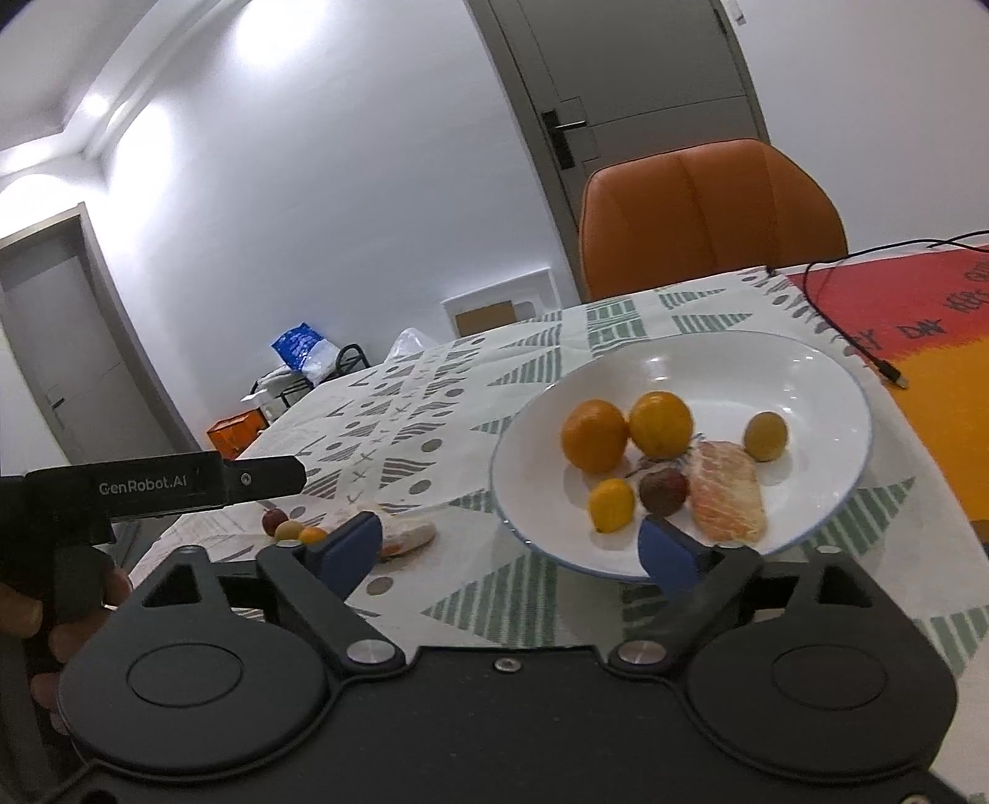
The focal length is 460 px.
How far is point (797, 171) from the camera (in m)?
0.604
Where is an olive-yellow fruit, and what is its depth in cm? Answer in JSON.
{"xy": [765, 436], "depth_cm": 21.4}
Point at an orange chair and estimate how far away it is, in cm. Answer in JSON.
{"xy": [711, 211], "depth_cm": 70.4}
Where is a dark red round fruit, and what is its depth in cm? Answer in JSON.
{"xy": [663, 492], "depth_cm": 21.2}
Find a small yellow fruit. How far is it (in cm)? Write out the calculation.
Position in the image: (612, 504)
Edge pixels: (611, 478), (611, 533)
Span in the image = 533 − 478 = 55 px
Physical span ≈ 2.7 cm
Distance = focal length × physical span ÷ span in the image = 460 × 2.7 ÷ 55 = 22.6 cm
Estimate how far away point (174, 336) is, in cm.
224.6
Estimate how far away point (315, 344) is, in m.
2.002
